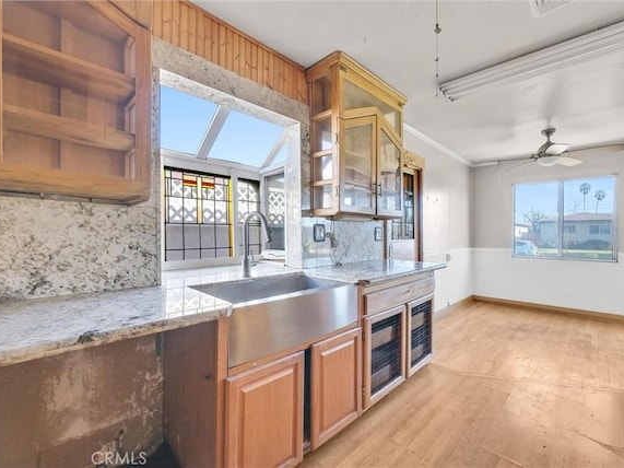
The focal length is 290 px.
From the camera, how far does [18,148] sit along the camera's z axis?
1001mm

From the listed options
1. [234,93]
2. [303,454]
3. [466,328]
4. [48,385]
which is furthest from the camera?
[466,328]

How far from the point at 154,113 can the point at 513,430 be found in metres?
2.76

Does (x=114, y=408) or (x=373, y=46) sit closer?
(x=114, y=408)

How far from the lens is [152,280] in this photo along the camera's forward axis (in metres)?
1.50

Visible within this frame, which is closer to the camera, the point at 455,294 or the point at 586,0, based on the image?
the point at 586,0

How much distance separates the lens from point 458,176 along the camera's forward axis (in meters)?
4.77

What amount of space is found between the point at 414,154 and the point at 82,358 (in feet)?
11.6

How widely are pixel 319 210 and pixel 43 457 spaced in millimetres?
1859

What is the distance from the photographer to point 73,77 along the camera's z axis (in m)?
1.11

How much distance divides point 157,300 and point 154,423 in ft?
2.37

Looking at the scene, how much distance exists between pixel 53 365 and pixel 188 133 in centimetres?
172

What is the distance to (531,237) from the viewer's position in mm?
4731

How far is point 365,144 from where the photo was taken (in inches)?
91.2

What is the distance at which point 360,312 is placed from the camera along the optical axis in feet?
5.87

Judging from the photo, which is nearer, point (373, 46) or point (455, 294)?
point (373, 46)

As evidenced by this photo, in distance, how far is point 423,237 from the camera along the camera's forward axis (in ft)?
12.3

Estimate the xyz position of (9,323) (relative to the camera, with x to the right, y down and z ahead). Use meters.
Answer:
(-0.92, 0.27, 0.90)

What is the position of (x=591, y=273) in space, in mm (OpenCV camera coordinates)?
(4136, 589, 4141)

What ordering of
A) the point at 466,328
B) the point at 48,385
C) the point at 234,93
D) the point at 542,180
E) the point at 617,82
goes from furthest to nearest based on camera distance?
the point at 542,180
the point at 466,328
the point at 617,82
the point at 234,93
the point at 48,385

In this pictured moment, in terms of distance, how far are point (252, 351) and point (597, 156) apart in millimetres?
5495

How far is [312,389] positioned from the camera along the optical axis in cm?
150

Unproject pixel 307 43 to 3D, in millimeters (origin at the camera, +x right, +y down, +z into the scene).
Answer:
(-27, -1276, 1924)
